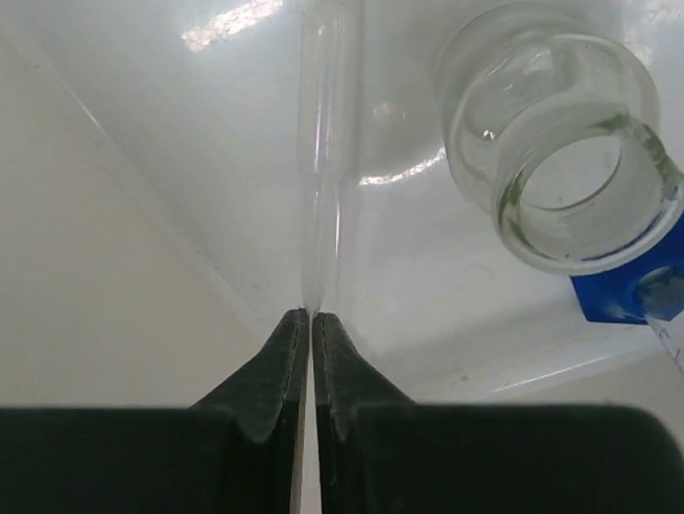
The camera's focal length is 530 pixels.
<question>How far from the camera would you say the point at (652, 234) is (mm)?</question>
<answer>103 mm</answer>
<question>camera to the point at (126, 255) distance pls
Use mm.</question>
<answer>215 mm</answer>
<question>Along the viewing direction, how far away is the point at (351, 238) (mm)?</question>
<answer>203 mm</answer>
<question>Estimate, in the real 3D scene, the distance from the point at (180, 311) to the point at (422, 172). Use mm.</question>
<answer>122 mm</answer>
